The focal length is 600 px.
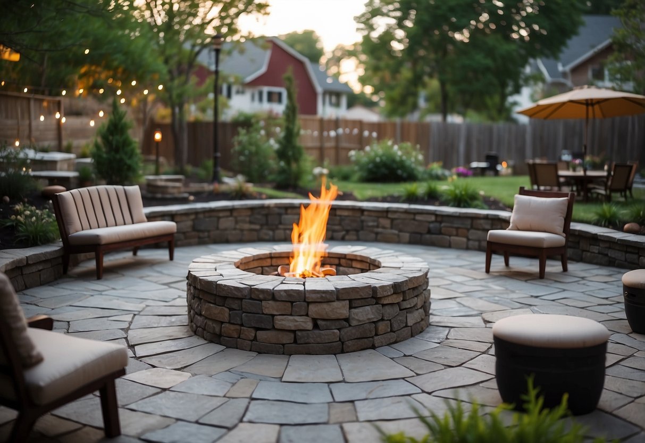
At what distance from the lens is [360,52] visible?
3384 cm

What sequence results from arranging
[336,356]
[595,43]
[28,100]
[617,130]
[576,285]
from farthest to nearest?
[595,43] > [617,130] > [28,100] > [576,285] > [336,356]

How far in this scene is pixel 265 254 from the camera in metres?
6.17

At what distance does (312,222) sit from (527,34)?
2448 centimetres

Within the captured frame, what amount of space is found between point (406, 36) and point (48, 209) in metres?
22.4

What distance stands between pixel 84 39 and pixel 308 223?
7.13 metres

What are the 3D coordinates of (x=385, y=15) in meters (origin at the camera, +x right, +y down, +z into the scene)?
(2.92, -9.58, 27.69)

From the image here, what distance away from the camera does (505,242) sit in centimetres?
736

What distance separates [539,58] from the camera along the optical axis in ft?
91.7

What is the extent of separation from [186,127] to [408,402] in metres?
15.8

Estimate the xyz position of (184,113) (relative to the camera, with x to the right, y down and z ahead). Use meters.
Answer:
(-3.95, -3.09, 17.08)

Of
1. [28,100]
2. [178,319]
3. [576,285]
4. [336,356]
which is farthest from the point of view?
[28,100]

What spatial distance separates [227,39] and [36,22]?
812 cm

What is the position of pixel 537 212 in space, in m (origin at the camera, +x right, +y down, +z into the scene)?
(2.71, -0.12, 7.51)

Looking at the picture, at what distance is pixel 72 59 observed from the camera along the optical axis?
1403 centimetres

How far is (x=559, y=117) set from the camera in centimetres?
1184

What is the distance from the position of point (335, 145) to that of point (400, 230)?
9708mm

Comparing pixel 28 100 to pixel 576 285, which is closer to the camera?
pixel 576 285

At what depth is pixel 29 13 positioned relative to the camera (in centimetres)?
877

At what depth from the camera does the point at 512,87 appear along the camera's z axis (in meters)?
29.4

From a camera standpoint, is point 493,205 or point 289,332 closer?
point 289,332

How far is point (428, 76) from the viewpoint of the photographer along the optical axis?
29781 millimetres

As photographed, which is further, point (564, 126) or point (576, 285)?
point (564, 126)
